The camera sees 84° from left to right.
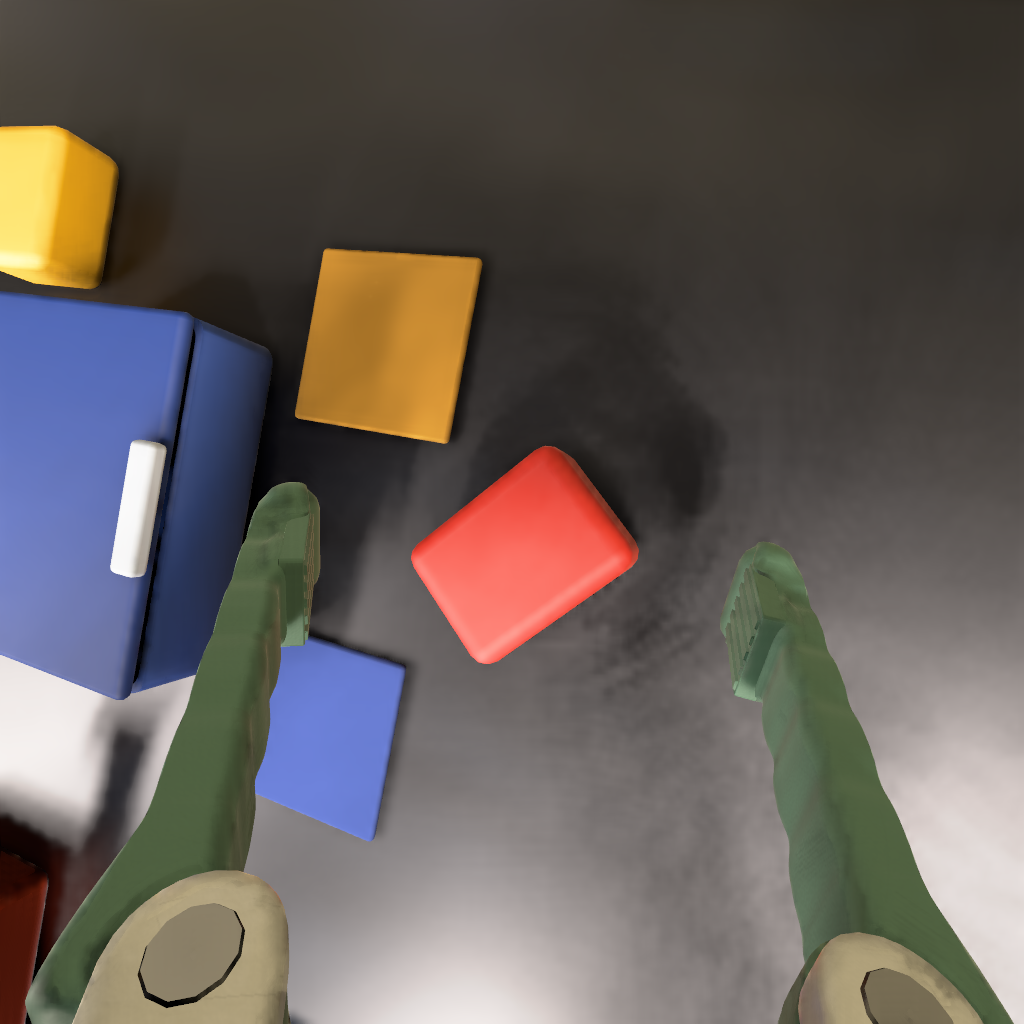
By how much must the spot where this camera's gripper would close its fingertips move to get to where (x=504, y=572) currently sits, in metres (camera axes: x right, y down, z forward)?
(-0.008, 0.010, 0.049)

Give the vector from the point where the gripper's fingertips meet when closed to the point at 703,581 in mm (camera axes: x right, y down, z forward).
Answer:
(76, 15, 64)

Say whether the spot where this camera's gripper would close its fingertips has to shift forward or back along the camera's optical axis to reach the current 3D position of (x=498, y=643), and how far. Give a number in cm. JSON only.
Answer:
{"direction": "forward", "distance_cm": 4.9}

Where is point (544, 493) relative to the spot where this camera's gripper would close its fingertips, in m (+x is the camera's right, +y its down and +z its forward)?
(0.008, -0.022, 0.045)

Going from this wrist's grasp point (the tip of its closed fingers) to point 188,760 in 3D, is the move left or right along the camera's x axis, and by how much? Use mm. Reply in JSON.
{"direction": "left", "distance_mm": 51}

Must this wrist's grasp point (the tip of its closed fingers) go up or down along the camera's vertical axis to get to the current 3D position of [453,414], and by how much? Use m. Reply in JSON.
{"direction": "up", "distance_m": 0.061}

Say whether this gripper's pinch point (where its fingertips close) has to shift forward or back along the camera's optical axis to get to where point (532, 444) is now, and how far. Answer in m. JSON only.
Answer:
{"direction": "forward", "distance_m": 0.088}

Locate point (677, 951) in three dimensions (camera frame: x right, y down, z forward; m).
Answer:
(0.070, 0.185, 0.240)

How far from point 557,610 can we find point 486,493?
0.054 m

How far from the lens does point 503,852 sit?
0.865ft

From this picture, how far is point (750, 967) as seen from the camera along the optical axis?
0.759ft

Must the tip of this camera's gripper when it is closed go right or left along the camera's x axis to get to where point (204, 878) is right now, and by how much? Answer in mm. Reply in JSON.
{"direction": "left", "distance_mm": 40}

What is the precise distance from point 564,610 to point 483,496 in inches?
2.19

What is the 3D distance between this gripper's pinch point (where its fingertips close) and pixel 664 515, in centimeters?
9.3

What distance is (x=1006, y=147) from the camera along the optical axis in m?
0.212

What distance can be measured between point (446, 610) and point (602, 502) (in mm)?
78

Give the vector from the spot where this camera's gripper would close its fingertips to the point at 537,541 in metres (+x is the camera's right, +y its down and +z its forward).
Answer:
(0.005, -0.003, 0.045)

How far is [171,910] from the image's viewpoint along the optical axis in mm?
61

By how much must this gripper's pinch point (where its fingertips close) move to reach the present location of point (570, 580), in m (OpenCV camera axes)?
(0.017, 0.012, 0.041)

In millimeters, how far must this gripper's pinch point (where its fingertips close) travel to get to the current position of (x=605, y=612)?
90
